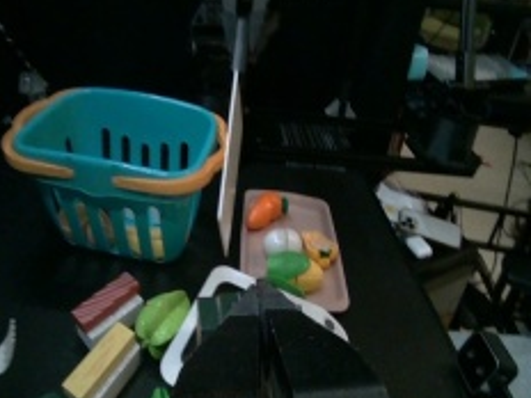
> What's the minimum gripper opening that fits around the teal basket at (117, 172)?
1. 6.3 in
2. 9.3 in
2
